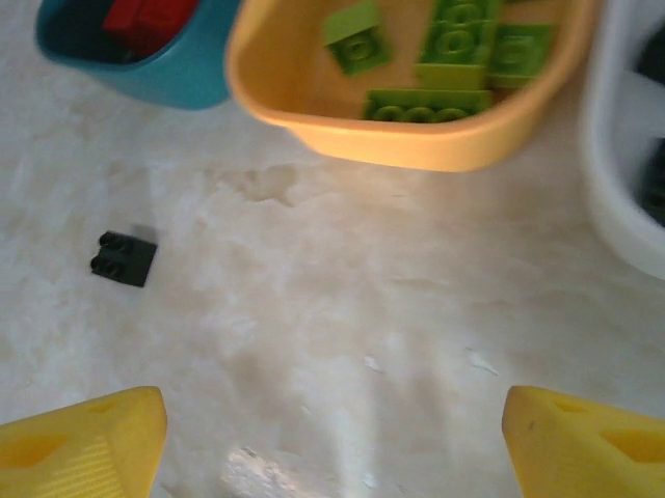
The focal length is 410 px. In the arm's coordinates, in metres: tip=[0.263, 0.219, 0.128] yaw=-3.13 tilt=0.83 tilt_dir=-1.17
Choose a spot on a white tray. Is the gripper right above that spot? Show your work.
White tray: pixel (624, 113)
Where the gripper would land: (427, 391)
Offset right in the picture: about 0.103 m
Offset up in the picture: about 0.125 m
Picture right, in the arm's axes = (cos(yaw), sin(yaw)) = (cos(-3.13), sin(-3.13)) = (-1.000, -0.012)
Picture up, in the arm's axes = (-sin(yaw), cos(yaw)) = (0.012, -1.000)
Move = offset right * picture right + offset up * picture up = 0.103 * (-1.000, -0.012) + 0.125 * (0.012, -1.000) = (-0.101, -0.126) m
New position = tip + move = (0.263, 0.219) + (-0.101, -0.126) = (0.162, 0.093) m
Distance to move = sqrt((-0.101)^2 + (-0.126)^2) = 0.161 m
Lined up (within 0.02 m)? 0.161 >= 0.02, so no
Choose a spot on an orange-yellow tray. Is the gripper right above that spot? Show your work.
Orange-yellow tray: pixel (287, 80)
Where the gripper would land: (427, 391)
Offset right in the picture: about -0.065 m
Offset up in the picture: about 0.180 m
Picture right, in the arm's axes = (cos(yaw), sin(yaw)) = (cos(-3.13), sin(-3.13)) = (-1.000, -0.012)
Picture up, in the arm's axes = (-sin(yaw), cos(yaw)) = (0.012, -1.000)
Move = offset right * picture right + offset up * picture up = -0.065 * (-1.000, -0.012) + 0.180 * (0.012, -1.000) = (0.067, -0.179) m
New position = tip + move = (0.263, 0.219) + (0.067, -0.179) = (0.330, 0.040) m
Distance to move = sqrt(0.067^2 + (-0.179)^2) = 0.191 m
Lined up (within 0.02 m)? 0.191 >= 0.02, so no
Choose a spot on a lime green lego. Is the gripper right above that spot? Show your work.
Lime green lego: pixel (354, 35)
Where the gripper would land: (427, 391)
Offset right in the picture: about -0.020 m
Offset up in the picture: about 0.191 m
Picture right, in the arm's axes = (cos(yaw), sin(yaw)) = (cos(-3.13), sin(-3.13)) = (-1.000, -0.012)
Picture up, in the arm's axes = (-sin(yaw), cos(yaw)) = (0.012, -1.000)
Move = offset right * picture right + offset up * picture up = -0.020 * (-1.000, -0.012) + 0.191 * (0.012, -1.000) = (0.022, -0.191) m
New position = tip + move = (0.263, 0.219) + (0.022, -0.191) = (0.285, 0.028) m
Distance to move = sqrt(0.022^2 + (-0.191)^2) = 0.192 m
Lined up (within 0.02 m)? 0.192 >= 0.02, so no
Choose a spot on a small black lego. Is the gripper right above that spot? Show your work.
Small black lego: pixel (123, 259)
Where the gripper would land: (427, 391)
Offset right in the picture: about -0.186 m
Offset up in the picture: about 0.081 m
Picture right, in the arm's axes = (cos(yaw), sin(yaw)) = (cos(-3.13), sin(-3.13)) = (-1.000, -0.012)
Picture up, in the arm's axes = (-sin(yaw), cos(yaw)) = (0.012, -1.000)
Move = offset right * picture right + offset up * picture up = -0.186 * (-1.000, -0.012) + 0.081 * (0.012, -1.000) = (0.187, -0.079) m
New position = tip + move = (0.263, 0.219) + (0.187, -0.079) = (0.450, 0.140) m
Distance to move = sqrt(0.187^2 + (-0.079)^2) = 0.203 m
Lined up (within 0.02 m)? 0.203 >= 0.02, so no
